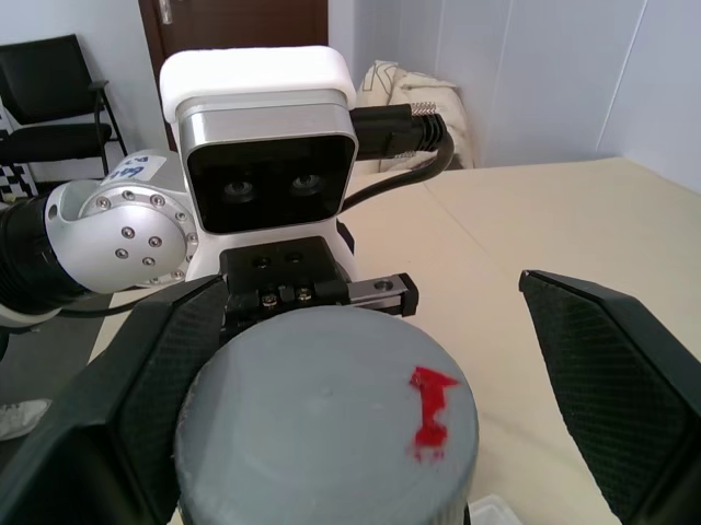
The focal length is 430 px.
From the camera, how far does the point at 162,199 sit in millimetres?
203

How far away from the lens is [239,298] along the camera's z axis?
0.405 ft

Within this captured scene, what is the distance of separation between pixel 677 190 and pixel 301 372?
0.791 m

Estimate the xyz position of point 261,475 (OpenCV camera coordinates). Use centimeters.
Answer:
(-1.2, 3.1, 6.2)

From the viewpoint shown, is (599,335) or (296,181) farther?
(296,181)

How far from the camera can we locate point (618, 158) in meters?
0.767

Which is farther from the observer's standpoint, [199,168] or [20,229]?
[20,229]

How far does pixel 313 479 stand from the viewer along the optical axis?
0.060 meters

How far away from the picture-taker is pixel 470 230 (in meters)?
0.541

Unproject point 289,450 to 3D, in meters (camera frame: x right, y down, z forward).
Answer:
(-0.008, 0.029, 0.064)

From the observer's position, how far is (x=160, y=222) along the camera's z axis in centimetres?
20.4

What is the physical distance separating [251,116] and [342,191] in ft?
0.124

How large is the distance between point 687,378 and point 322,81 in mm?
96

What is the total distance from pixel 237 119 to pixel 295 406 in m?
0.067

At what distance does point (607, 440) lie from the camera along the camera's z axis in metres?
0.070

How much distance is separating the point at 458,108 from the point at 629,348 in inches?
43.41

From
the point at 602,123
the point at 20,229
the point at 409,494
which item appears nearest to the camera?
the point at 409,494

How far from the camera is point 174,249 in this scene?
8.39 inches

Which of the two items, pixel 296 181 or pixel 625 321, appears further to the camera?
pixel 296 181

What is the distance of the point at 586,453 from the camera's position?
0.076 meters

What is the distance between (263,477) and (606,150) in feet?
2.962

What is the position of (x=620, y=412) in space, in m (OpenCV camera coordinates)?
(0.044, 0.024, 0.067)

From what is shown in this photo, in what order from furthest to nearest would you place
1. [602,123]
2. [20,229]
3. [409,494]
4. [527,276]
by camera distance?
[602,123], [20,229], [527,276], [409,494]
